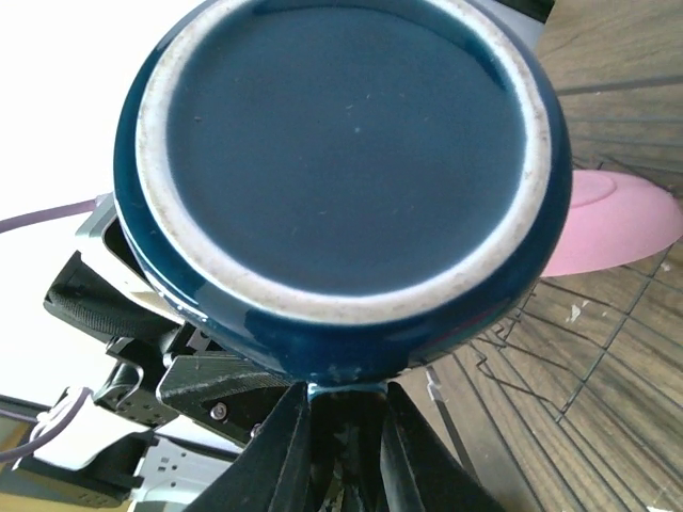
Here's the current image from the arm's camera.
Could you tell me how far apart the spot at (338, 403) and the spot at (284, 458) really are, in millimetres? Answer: The distance is about 19 mm.
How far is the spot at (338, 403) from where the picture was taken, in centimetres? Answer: Depth: 7.9 cm.
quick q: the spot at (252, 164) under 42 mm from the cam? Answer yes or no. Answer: No.
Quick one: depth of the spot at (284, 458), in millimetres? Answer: It's about 61 mm away.
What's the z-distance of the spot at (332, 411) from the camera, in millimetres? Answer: I'd estimate 79 mm.
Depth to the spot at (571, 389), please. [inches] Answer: Its depth is about 13.7 in.
